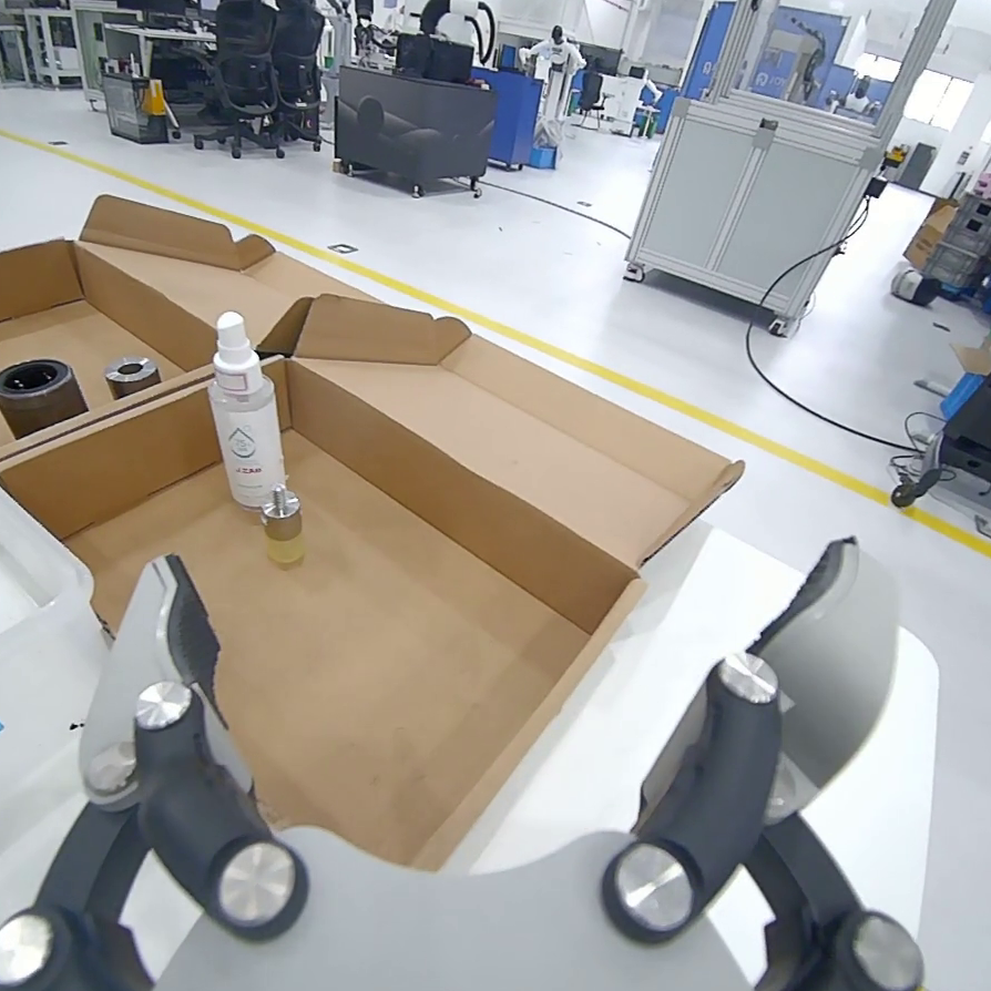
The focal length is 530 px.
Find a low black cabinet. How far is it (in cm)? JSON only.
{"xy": [415, 125], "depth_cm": 311.3}
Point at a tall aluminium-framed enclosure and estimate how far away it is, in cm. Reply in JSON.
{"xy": [732, 214], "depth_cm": 251.4}
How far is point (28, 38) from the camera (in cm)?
410.5
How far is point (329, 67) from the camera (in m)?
3.65
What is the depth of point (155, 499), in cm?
38.5
